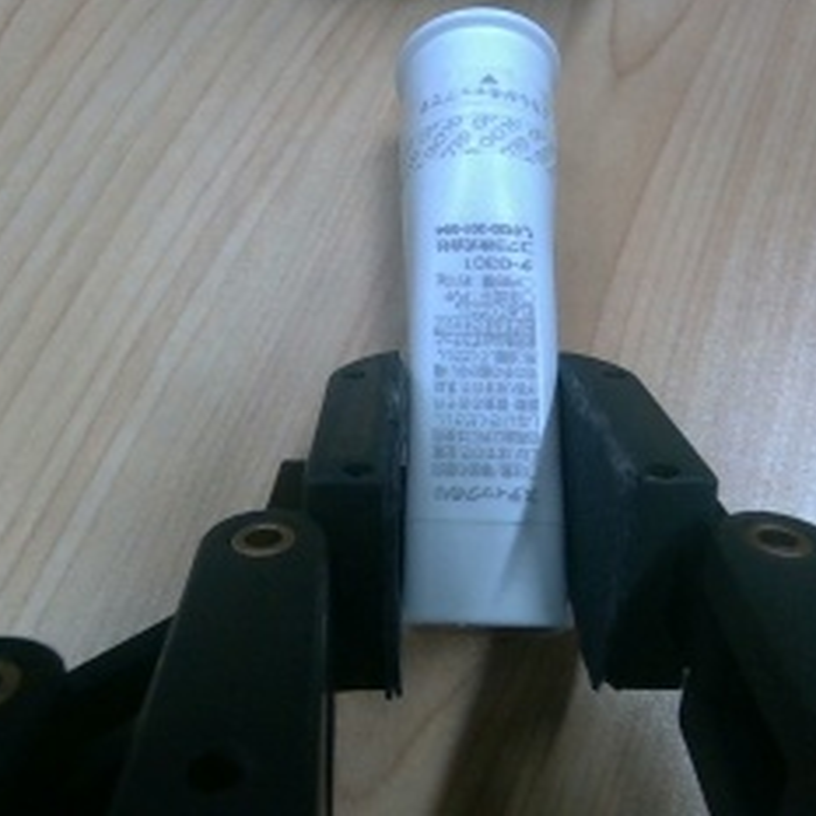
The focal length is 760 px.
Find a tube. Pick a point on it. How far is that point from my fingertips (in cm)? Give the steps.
Where the fingertips would meet: at (471, 446), depth ≈ 11.4 cm
Tube: at (481, 306), depth ≈ 9.2 cm
Ahead = object depth - fingertip depth = 9.2 - 11.4 = -2.2 cm
Right of the fingertips ≈ -0.1 cm
Down from the fingertips ≈ -1.8 cm
Total distance = sqrt(ahead^2 + right^2 + down^2) = sqrt((-2.2)^2 + (-0.1)^2 + (-1.8)^2) = 2.8 cm
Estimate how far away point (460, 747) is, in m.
0.098
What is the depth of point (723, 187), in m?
0.128
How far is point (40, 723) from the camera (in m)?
0.055
